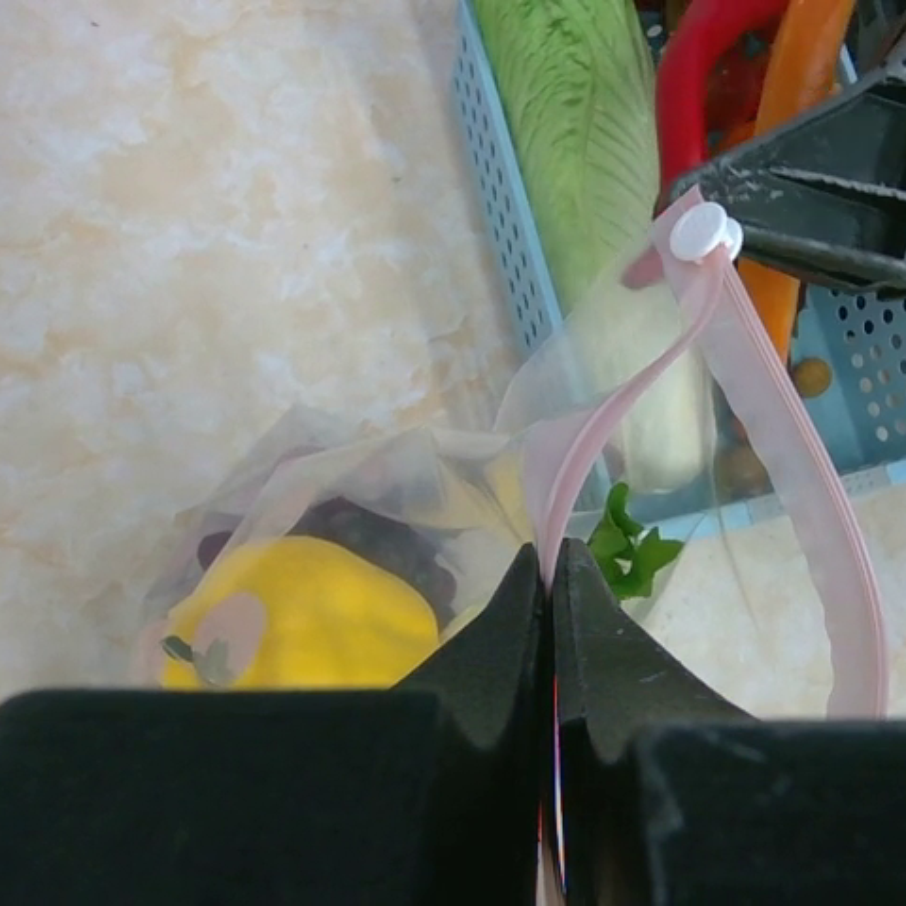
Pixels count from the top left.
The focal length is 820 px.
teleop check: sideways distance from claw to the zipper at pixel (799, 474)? Right: 5.7 centimetres.
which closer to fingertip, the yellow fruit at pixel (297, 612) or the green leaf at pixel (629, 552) The yellow fruit.
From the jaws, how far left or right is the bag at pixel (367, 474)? Left: 7.9 centimetres.
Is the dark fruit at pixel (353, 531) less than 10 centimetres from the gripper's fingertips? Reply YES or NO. NO.
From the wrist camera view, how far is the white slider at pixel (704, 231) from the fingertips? Roughly 9.2 centimetres.
